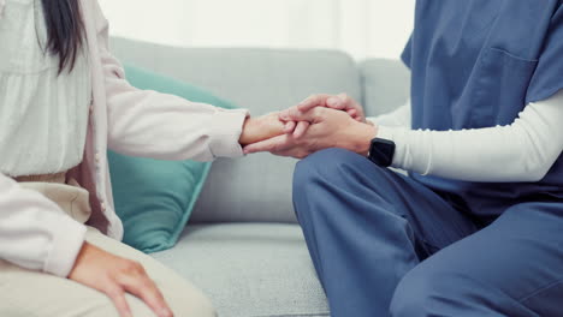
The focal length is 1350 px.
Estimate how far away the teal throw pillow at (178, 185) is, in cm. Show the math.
Endpoints: (183, 82), (123, 242)
Real size ~ 33.6 cm
Size in the image = sqrt((183 - 123)**2 + (242 - 82)**2) = 171 px
Depth = focal length * real size / size in the image = 1350 * 33.6 / 171 = 265.3 cm
